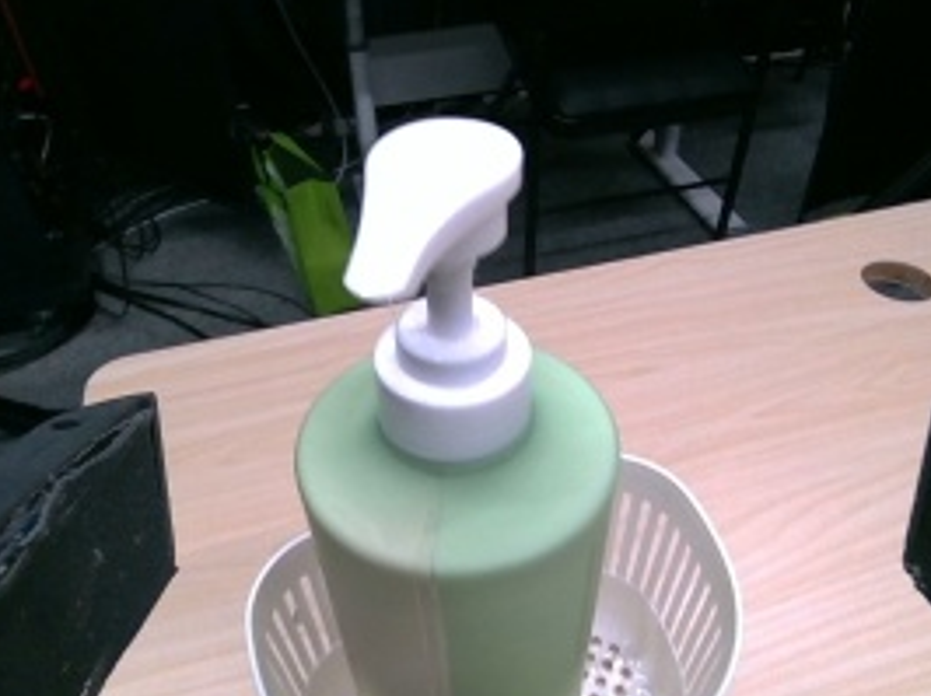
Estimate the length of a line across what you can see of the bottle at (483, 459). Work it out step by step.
Actual size ≈ 6.4 cm
Endpoints: (299, 459), (617, 459)
Size in the image = 617 - 299 = 318 px
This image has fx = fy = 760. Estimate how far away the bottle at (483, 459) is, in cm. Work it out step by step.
Distance = focal length × actual size / size in the image = 760 × 6.4 / 318 = 15.3 cm
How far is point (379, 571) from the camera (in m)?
0.14
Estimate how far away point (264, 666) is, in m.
0.24
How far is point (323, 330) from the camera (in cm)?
51.1
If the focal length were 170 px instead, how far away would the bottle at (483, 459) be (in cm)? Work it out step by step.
Distance = focal length × actual size / size in the image = 170 × 6.4 / 318 = 3.4 cm
